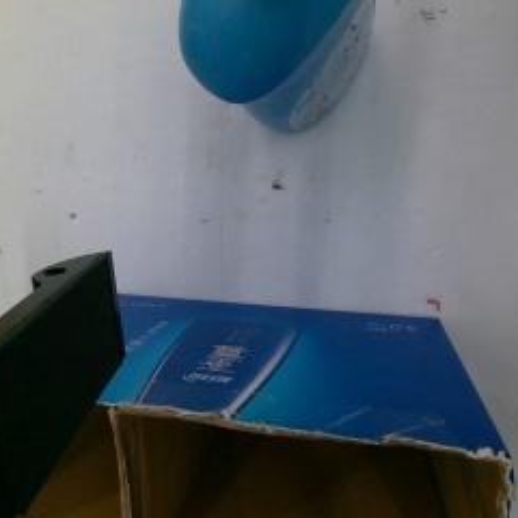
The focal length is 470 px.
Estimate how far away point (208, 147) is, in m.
0.32
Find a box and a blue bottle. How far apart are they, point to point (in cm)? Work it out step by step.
Box: at (296, 413), depth ~ 18.7 cm
Blue bottle: at (273, 50), depth ~ 15.5 cm
Gap in the image plane ~ 13.1 cm
Depth gap = 18.7 - 15.5 = 3.2 cm
Straight-line distance = sqrt(gap in the image plane**2 + depth gap**2) = sqrt(13.1**2 + 3.2**2) = 13.5 cm
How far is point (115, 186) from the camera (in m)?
0.34
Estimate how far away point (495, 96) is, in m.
0.30
